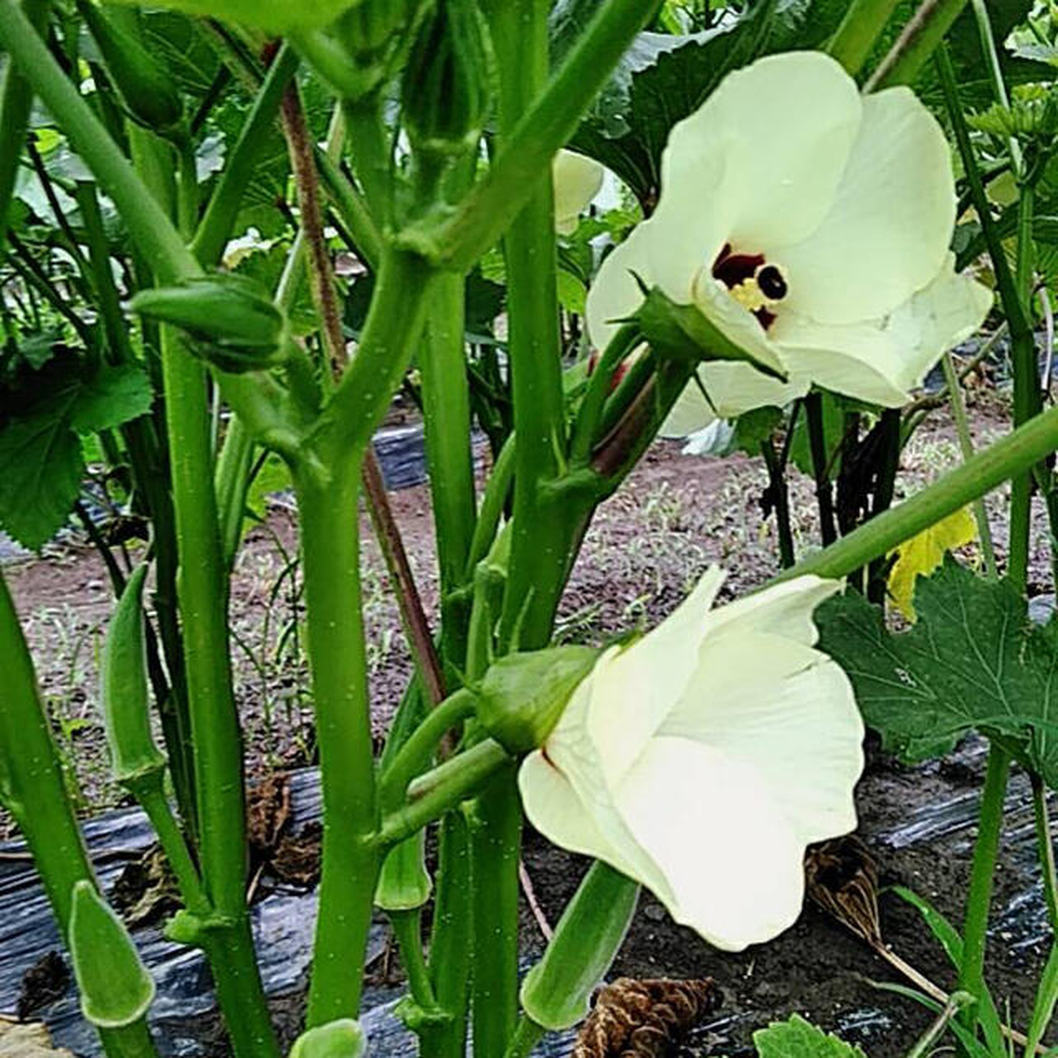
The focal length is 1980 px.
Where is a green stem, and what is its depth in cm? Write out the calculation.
Position in the image: (339, 738)
Endpoints: (334, 470), (344, 1015)
Size in the image = sqrt((344 - 334)**2 + (1015 - 470)**2) = 545 px
Actual size ~ 12.6 cm
Distance = focal length * actual size / size in the image = 1980 * 12.6 / 545 = 45.8 cm
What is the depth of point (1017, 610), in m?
0.648
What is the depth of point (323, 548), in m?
0.440
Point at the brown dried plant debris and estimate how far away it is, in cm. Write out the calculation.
Position in the image: (643, 1017)
Endpoints: (574, 1047), (718, 991)
Size in the image = sqrt((718 - 574)**2 + (1047 - 991)**2) = 155 px
Actual size ~ 6.1 cm
Distance = focal length * actual size / size in the image = 1980 * 6.1 / 155 = 77.9 cm
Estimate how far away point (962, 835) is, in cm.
99.2
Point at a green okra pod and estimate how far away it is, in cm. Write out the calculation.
Position in the image: (129, 690)
Endpoints: (129, 577), (131, 782)
Size in the image = sqrt((131 - 129)**2 + (782 - 577)**2) = 205 px
Actual size ~ 6.2 cm
Distance = focal length * actual size / size in the image = 1980 * 6.2 / 205 = 59.9 cm
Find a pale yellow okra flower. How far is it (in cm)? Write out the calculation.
Position in the image: (802, 240)
Endpoints: (680, 435), (891, 88)
Size in the image = sqrt((891 - 680)**2 + (435 - 88)**2) = 406 px
Actual size ~ 8.9 cm
Distance = focal length * actual size / size in the image = 1980 * 8.9 / 406 = 43.4 cm
